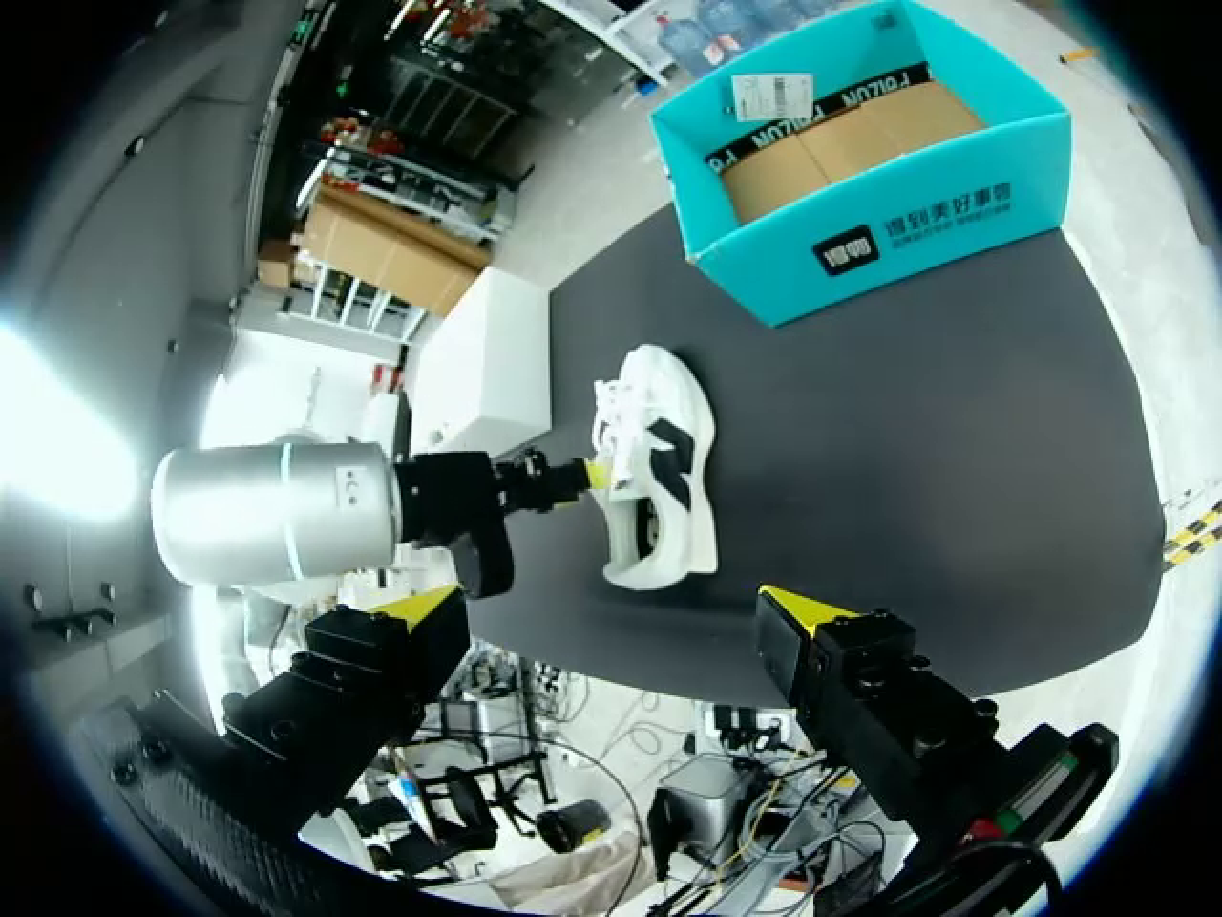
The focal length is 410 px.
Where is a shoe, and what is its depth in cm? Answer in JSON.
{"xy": [659, 488], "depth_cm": 40.5}
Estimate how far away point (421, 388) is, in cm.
87.4
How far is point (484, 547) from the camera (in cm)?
28.1
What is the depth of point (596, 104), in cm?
252.7
